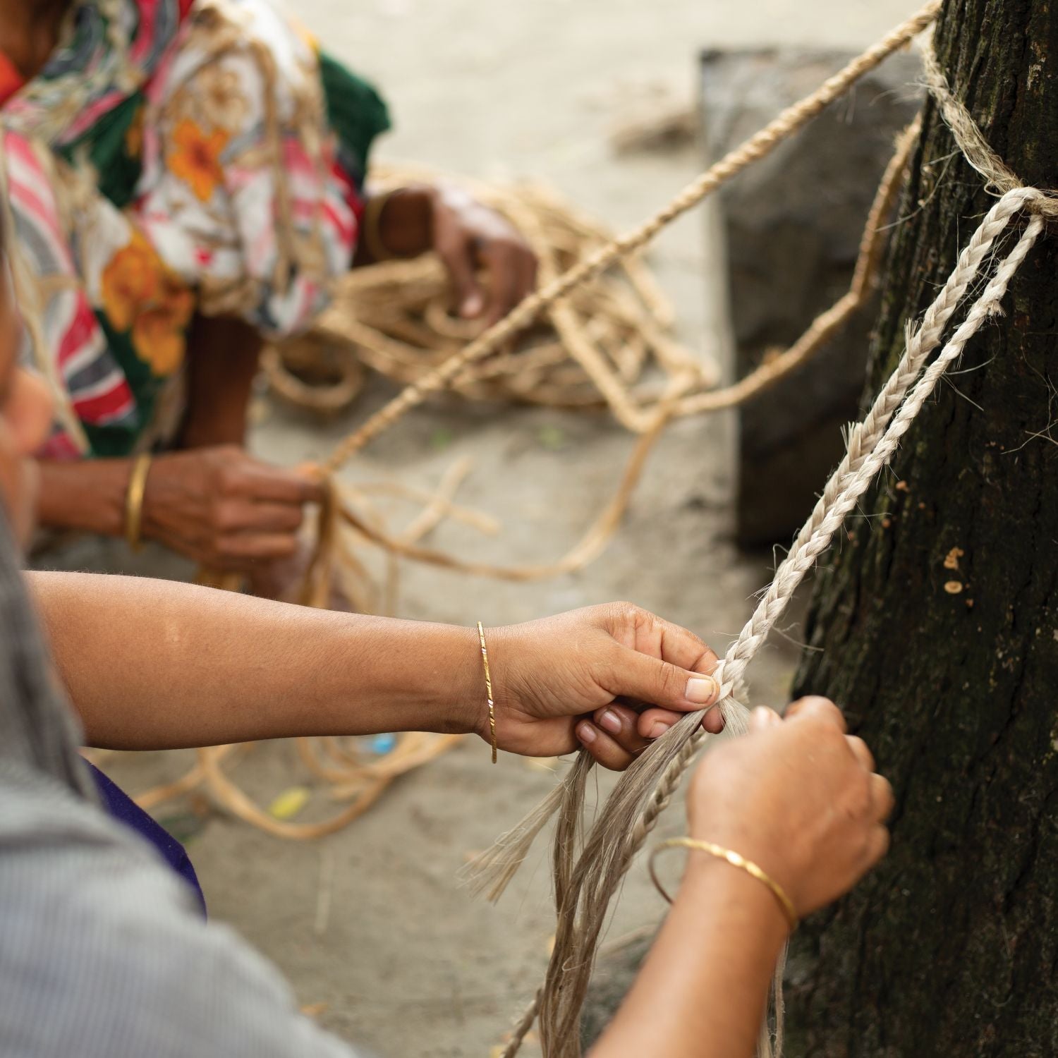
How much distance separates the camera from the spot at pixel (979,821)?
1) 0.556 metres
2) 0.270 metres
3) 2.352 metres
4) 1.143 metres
4
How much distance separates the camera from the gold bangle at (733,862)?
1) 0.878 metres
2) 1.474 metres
1
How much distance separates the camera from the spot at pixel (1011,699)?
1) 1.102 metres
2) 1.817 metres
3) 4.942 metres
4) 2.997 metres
1
